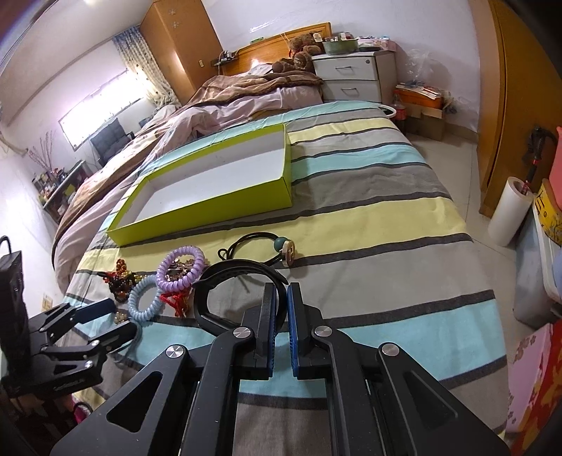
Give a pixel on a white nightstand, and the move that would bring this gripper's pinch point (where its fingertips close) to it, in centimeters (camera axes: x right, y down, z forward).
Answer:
(351, 74), offset (39.9, -93.0, 76.9)

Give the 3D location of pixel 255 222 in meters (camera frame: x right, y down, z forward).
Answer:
(-0.024, -0.013, 0.210)

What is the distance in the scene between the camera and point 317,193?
0.684 feet

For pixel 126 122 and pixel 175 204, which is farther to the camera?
pixel 126 122

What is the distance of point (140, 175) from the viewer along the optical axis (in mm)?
484

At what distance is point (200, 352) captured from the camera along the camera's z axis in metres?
0.066

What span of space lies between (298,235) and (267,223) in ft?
0.118

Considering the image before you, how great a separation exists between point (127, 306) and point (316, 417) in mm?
206

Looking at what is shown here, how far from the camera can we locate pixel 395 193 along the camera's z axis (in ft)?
0.580

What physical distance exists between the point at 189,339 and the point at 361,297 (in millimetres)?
131

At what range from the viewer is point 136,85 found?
6.196 ft

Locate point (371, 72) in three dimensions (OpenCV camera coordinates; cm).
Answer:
(48.4, -86.2, 82.1)

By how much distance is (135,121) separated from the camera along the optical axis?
211.3 centimetres

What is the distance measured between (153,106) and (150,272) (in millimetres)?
3105

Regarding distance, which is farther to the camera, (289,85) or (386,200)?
(289,85)

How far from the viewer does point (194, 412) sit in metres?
0.039

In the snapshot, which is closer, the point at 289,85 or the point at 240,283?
the point at 240,283

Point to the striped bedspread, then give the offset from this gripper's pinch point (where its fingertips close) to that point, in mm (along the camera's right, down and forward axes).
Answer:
(369,218), offset (75, -51, 41)

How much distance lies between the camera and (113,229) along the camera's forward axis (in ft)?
0.869

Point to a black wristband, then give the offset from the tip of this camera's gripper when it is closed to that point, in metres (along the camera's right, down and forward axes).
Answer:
(214, 302), offset (-0.053, 0.017, 0.033)
